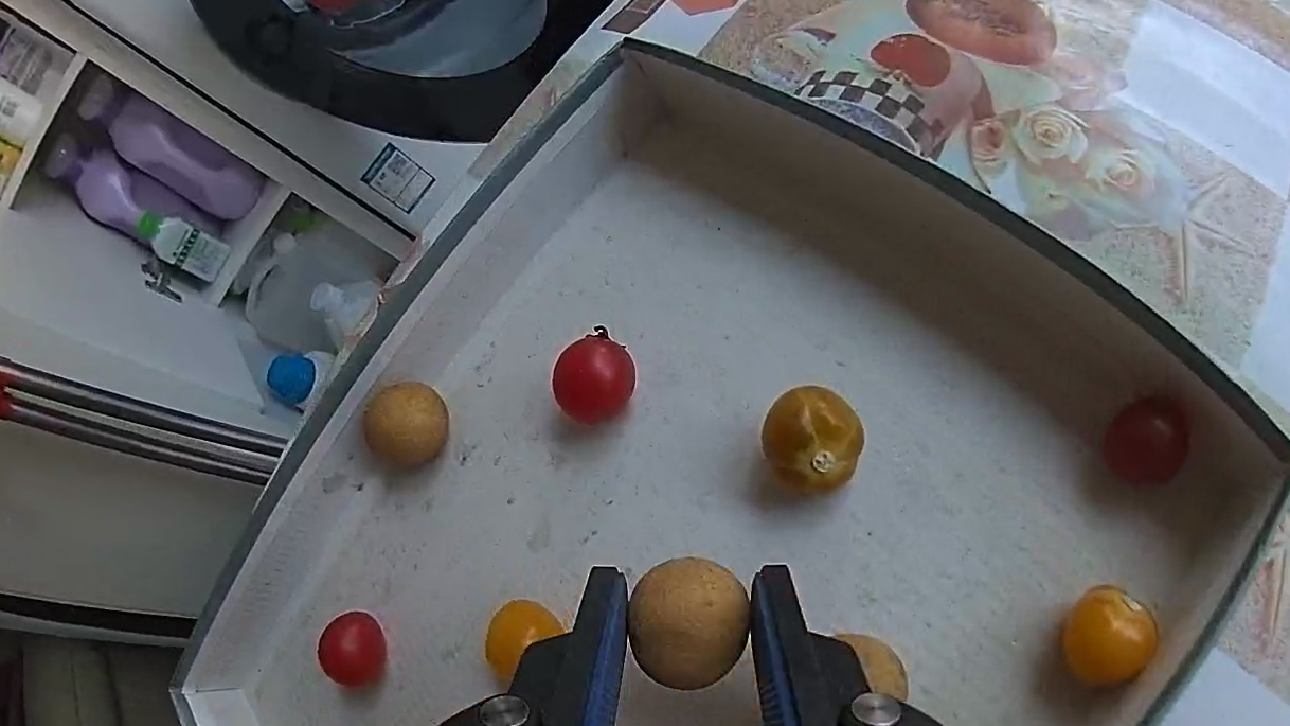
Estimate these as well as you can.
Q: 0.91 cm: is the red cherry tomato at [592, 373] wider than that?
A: Yes.
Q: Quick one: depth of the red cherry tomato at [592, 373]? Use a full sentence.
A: The red cherry tomato at [592, 373] appears at a camera distance of 16.1 cm.
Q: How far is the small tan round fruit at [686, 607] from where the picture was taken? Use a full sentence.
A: The small tan round fruit at [686, 607] has a depth from the camera of 11.5 cm.
